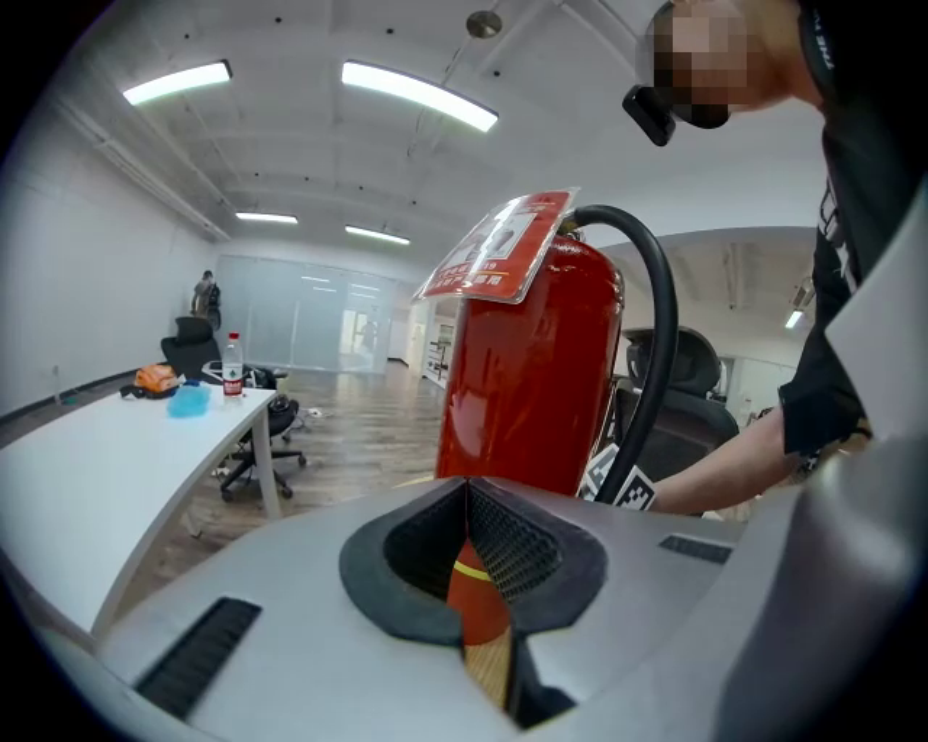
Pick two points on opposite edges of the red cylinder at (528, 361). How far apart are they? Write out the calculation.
Real size ~ 10.5 cm
Edge pixels: (456, 350), (609, 375)
Apparent size = sqrt((609 - 456)**2 + (375 - 350)**2) = 155 px
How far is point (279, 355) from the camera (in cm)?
402.4
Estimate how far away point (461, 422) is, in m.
0.153
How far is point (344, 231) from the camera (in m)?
4.288
